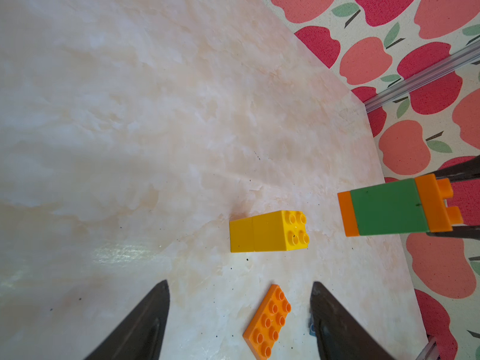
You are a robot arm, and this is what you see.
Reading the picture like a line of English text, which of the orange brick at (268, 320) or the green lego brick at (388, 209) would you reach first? The orange brick
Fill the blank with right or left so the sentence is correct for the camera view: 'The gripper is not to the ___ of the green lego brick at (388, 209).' Right
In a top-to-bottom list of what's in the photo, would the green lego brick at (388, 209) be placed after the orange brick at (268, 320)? No
